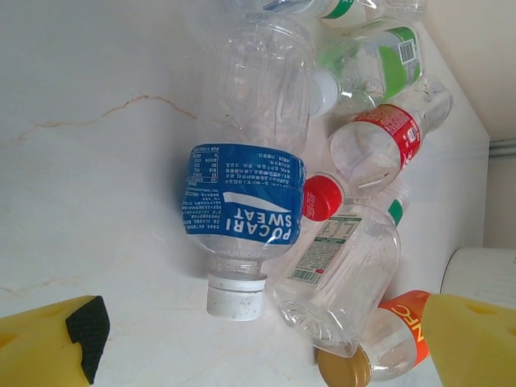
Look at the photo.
Pulling the red-labelled bottle at 391,129 to centre it in the picture: is the trailing edge its left or right side? Format: JSON
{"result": "right"}
Applying a synthetic depth-of-field filter focused right near the lens, which would lose more detail, the orange-labelled bottle at 403,326 or the blue-labelled bottle at 244,193? Format: JSON
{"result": "the orange-labelled bottle"}
Which of the gripper's sides, left or right, faces away from the green-labelled bottle at 395,56 from the wrist camera's view? Format: JSON
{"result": "left"}
Suppose the wrist-camera picture is spun 180 degrees. Of the green-labelled bottle at 395,56 or the orange-labelled bottle at 403,326, which ends up closer to the image's top? Format: JSON
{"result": "the orange-labelled bottle"}
To drag a cursor across this photo from the blue-labelled bottle at 244,193 to the orange-labelled bottle at 403,326, which way would you move the mouse, left or right? Format: JSON
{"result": "right"}
Suppose the picture is reflected across a vertical line. Would the red-labelled bottle at 391,129 then sit to the right or left of the blue-labelled bottle at 244,193? Format: JSON
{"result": "left"}
